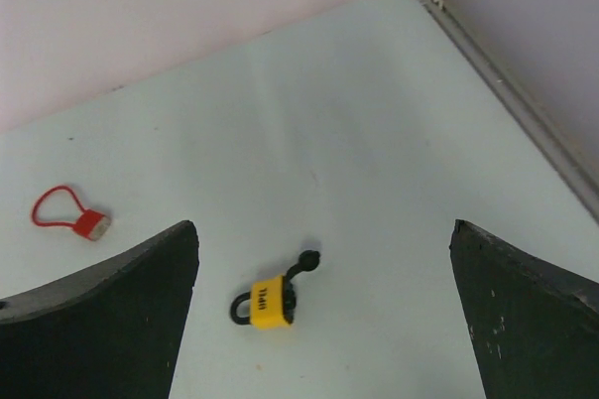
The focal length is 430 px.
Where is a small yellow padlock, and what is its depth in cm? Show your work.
Location: (271, 296)
Opposite edges: (270, 278), (294, 314)
Size in pixels = √((294 − 270)² + (314 − 278)²) = 43 px
Real size ≈ 4.1 cm
Distance from the camera = focal length × real size ÷ size in pixels = 430 × 4.1 ÷ 43 = 41.0 cm
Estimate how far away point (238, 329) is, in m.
0.428
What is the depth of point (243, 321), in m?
0.418
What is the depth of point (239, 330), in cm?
42.7
